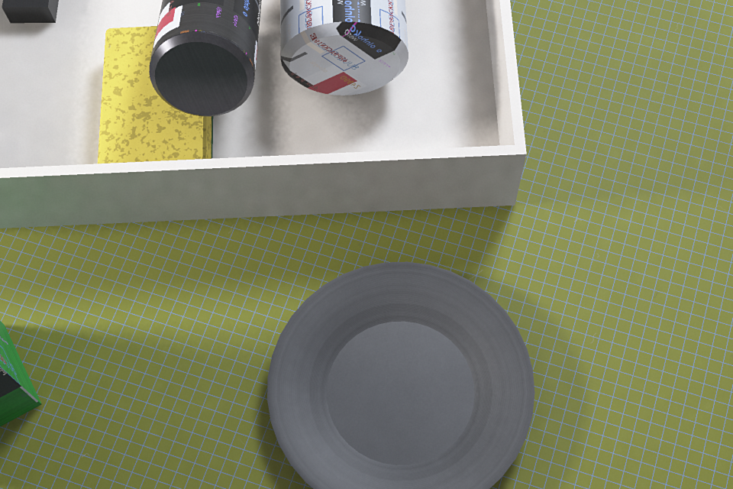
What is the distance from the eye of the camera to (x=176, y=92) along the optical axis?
2.307 ft

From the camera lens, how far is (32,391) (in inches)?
27.84

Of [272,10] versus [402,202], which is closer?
[402,202]

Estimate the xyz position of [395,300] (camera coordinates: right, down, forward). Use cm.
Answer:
(1.9, 3.7, 73.0)

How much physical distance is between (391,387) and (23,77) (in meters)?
0.36

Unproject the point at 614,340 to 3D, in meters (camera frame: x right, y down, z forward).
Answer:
(0.162, 0.063, 0.725)

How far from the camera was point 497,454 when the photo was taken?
2.238ft

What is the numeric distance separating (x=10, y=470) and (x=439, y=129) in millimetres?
368

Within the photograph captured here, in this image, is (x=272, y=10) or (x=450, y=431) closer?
(x=450, y=431)

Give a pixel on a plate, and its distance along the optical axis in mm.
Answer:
(400, 383), 713 mm

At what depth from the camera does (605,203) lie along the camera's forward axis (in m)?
0.77

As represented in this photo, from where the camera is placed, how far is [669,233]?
29.71 inches

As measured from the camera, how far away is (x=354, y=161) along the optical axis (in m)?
0.70

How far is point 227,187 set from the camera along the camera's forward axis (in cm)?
72.4

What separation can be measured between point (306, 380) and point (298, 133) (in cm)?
18.5

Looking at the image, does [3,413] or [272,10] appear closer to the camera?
[3,413]

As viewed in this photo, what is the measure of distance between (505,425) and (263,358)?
0.16 metres

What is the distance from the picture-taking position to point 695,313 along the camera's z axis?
73.1 cm
